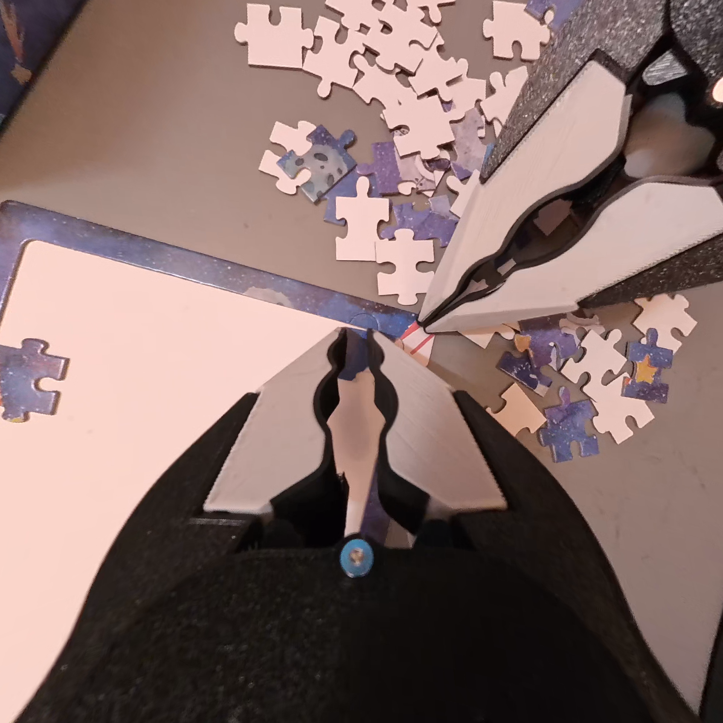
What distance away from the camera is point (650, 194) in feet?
0.300

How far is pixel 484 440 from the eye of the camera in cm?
7.9

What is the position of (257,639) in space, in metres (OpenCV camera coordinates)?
(-0.015, 0.039, 0.043)

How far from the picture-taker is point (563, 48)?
0.091 m

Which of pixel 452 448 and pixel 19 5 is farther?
pixel 19 5

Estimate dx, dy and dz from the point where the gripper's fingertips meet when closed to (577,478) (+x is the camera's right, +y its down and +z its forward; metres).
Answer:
(0.119, 0.079, 0.015)

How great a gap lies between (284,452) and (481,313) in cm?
9.9

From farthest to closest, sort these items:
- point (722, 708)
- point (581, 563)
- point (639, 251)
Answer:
point (722, 708) > point (639, 251) > point (581, 563)

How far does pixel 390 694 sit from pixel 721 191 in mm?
139

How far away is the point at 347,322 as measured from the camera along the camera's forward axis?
0.514 feet

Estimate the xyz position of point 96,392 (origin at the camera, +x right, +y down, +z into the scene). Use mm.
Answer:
(-126, 15, 144)

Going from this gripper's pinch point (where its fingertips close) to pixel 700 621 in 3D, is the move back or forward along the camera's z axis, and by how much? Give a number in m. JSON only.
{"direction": "forward", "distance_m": 0.020}

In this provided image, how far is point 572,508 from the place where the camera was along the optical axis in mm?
63

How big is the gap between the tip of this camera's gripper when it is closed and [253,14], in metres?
0.172

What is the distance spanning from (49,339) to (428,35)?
9.67 inches

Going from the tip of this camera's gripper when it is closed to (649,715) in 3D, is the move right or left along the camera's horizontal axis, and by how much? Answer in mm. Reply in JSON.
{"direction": "right", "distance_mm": 35}

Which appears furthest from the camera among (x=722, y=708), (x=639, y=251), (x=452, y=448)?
(x=722, y=708)

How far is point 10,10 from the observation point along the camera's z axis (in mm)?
129

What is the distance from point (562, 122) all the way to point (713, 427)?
19.9cm

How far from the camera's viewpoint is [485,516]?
0.062m

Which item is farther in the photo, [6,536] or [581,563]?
[6,536]

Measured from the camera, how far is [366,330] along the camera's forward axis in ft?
0.518

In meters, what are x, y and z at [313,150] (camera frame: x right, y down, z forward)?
(-0.025, -0.108, 0.155)

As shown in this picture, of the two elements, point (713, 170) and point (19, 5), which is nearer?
point (713, 170)

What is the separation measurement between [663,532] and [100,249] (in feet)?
1.094

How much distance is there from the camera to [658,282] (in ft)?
0.318

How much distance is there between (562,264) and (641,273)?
22 millimetres
